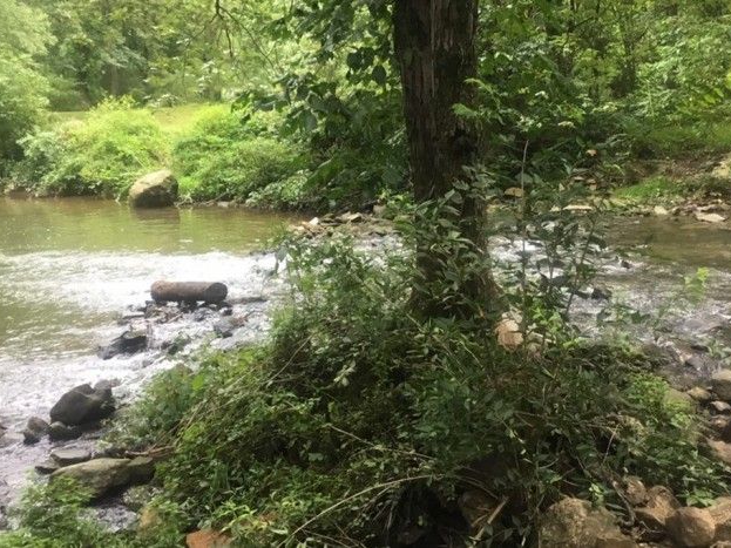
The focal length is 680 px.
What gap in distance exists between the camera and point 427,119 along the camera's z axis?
3.93 meters

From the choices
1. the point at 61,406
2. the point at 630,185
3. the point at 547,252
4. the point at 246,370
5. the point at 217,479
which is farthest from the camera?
the point at 630,185

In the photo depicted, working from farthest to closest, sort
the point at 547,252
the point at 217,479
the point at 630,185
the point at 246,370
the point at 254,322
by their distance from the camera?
1. the point at 630,185
2. the point at 254,322
3. the point at 246,370
4. the point at 217,479
5. the point at 547,252

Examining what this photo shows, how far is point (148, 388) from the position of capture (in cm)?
523

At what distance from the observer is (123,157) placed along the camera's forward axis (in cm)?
2353

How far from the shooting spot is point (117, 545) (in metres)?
3.26

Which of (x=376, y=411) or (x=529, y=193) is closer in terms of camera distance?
(x=529, y=193)

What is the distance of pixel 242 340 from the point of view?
7.10m

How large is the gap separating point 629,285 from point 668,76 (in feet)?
20.4

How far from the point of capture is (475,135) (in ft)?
12.7

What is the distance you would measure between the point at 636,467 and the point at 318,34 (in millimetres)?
3034

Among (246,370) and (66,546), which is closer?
(66,546)

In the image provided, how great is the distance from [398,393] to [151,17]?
4.57 metres

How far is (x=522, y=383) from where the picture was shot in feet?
9.97

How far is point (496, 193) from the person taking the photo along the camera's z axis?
3.18 metres

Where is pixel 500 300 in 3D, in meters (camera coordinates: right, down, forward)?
(0.62, 0.12, 3.11)

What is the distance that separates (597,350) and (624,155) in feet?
3.20

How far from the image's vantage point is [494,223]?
3.39m

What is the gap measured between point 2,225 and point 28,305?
8.64m

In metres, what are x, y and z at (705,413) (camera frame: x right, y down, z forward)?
(2.14, 0.88, 4.21)

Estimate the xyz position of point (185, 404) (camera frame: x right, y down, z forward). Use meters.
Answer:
(-1.24, 0.90, 4.71)

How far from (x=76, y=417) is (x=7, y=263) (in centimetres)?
803
